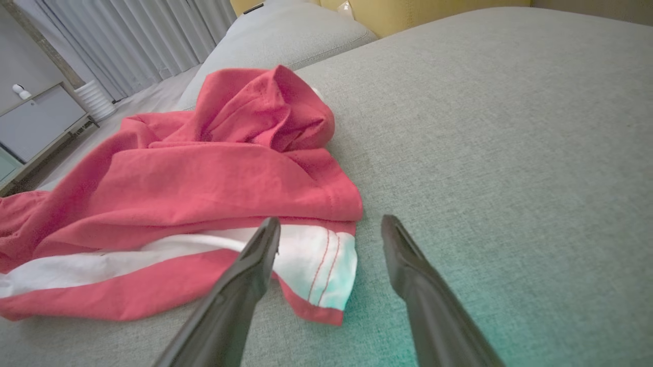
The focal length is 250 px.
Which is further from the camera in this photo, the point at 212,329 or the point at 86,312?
the point at 86,312

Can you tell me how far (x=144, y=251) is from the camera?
6.25 inches

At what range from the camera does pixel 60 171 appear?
187.2cm

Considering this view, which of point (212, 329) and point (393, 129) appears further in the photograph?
point (393, 129)

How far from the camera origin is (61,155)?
2193 mm

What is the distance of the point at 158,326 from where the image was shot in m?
0.142

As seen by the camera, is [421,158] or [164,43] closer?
[421,158]

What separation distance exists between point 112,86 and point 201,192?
14.590 feet

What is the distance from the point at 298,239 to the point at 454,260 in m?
0.078

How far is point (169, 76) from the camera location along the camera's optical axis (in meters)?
3.302

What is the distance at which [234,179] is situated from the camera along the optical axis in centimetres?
13.8

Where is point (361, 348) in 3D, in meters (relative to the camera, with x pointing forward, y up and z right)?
(0.112, -0.065, 0.015)

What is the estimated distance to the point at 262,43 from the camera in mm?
696

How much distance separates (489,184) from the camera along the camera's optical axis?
140 millimetres

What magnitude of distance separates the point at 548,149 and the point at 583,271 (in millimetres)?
75

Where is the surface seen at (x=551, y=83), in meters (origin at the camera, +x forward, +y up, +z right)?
(0.180, 0.090, 0.167)

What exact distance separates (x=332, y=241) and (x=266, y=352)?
6.3 centimetres
